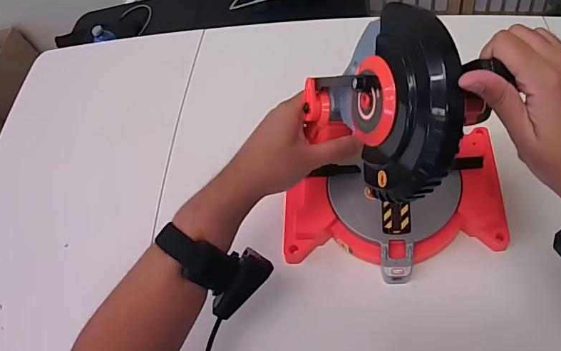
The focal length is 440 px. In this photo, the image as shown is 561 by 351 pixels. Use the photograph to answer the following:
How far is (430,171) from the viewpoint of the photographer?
263mm

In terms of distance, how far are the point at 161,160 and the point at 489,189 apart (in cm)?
43.9

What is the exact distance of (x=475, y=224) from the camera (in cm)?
45.1

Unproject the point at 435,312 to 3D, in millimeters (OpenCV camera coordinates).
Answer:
(166, 155, 446)

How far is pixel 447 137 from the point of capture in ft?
0.824

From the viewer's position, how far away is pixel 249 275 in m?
0.400

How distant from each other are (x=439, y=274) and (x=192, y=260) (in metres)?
0.275

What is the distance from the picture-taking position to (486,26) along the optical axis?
1.399 m

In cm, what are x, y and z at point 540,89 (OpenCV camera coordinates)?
(15.2, -4.8, 22.0)

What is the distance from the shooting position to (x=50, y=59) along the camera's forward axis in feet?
2.555

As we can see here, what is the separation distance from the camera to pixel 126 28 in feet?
4.040

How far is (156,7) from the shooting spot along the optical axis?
1.372 m

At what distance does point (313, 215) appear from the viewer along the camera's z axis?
0.486 m

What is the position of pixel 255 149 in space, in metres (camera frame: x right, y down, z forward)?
(-0.022, -0.023, 0.392)
